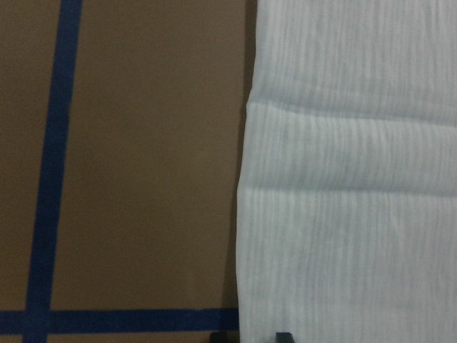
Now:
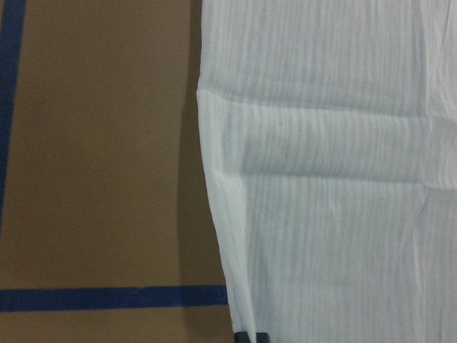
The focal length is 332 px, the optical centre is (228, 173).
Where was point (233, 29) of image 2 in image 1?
[289, 37]
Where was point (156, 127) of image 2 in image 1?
[211, 141]
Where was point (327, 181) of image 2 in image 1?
[389, 196]
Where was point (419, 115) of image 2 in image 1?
out of view
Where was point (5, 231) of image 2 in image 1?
[61, 249]
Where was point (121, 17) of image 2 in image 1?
[175, 27]
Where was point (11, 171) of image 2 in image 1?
[66, 187]
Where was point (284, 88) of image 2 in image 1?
[343, 99]
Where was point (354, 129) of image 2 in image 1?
[417, 141]
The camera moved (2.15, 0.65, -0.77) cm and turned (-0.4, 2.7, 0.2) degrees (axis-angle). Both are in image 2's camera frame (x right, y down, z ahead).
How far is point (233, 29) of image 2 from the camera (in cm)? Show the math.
In image 1: (289, 37)
Lens distortion: small
With the camera's turn undone = (289, 37) rotated by (0.4, -2.7, -0.2) degrees = (273, 35)
Shift in x = 273 - 233 = 40 px
Pixels from centre = 273 - 228 = 45 px
Depth = (focal length · move right - pixels from centre · move ahead) / shift = (332 · 2.15 - 45 · (-0.77)) / 40 = (713.8 - (-34.65)) / 40 = 748.45 / 40 = 18.7 cm
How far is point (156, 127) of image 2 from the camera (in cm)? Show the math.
In image 1: (211, 141)
Lens distortion: small
With the camera's turn undone = (211, 141) rotated by (0.4, -2.7, -0.2) degrees = (195, 139)
Shift in x = 195 - 156 = 39 px
Pixels from centre = 195 - 228 = -33 px
Depth = (focal length · move right - pixels from centre · move ahead) / shift = (332 · 2.15 - (-33) · (-0.77)) / 39 = (713.8 - 25.41) / 39 = 688.39 / 39 = 17.7 cm
